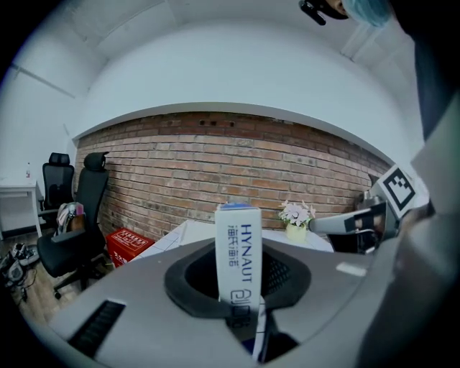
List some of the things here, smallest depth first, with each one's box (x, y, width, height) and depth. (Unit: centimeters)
white desk: [132, 220, 202, 40]; 35.9 cm
flower pot: [285, 224, 22, 19]; 48.3 cm

